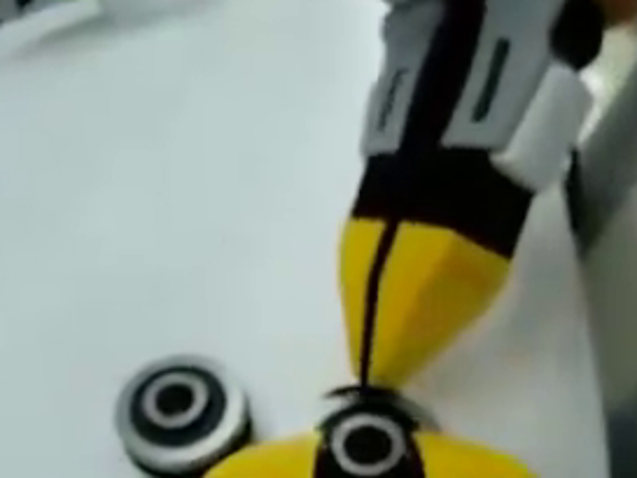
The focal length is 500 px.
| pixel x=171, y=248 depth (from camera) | 23.7 cm |
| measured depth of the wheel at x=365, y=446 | 12.3 cm |
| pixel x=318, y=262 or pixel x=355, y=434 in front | pixel x=355, y=434 |
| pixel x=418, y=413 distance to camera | 13.9 cm |
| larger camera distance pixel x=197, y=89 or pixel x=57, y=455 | pixel x=197, y=89 |
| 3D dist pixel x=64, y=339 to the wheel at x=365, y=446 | 13.9 cm |
